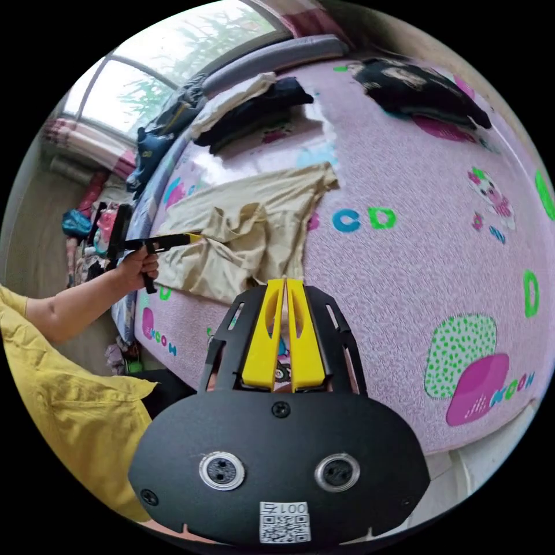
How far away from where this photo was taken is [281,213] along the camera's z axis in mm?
268

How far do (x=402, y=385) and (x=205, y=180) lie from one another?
680mm

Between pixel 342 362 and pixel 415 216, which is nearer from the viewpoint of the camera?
pixel 342 362

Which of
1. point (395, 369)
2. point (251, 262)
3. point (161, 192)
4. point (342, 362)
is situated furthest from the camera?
point (161, 192)

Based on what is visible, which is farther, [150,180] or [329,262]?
[150,180]

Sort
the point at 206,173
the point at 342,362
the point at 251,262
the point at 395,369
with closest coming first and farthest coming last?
the point at 342,362, the point at 395,369, the point at 251,262, the point at 206,173

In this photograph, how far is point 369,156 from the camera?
8.69 inches

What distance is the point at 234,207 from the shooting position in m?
0.334

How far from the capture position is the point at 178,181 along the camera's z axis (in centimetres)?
55.6

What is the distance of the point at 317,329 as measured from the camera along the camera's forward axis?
7.9 cm

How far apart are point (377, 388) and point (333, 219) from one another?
0.853 feet

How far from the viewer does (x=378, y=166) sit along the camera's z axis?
0.212m

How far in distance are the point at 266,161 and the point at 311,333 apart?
403 millimetres

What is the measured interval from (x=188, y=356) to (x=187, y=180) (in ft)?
2.061

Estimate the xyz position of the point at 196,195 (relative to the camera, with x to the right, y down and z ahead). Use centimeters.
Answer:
(-25.8, -27.0, 42.6)

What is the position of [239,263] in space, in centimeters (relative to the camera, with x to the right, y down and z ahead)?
(-7.5, -3.4, 29.1)

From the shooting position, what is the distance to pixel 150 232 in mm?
603

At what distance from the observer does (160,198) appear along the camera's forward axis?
616 millimetres

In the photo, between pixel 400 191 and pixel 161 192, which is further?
pixel 161 192

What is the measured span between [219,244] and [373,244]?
278 millimetres

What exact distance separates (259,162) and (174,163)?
69.7 cm

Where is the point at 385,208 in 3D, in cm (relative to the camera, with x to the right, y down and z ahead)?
(16.1, -11.1, 20.3)

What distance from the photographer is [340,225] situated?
23.2 cm
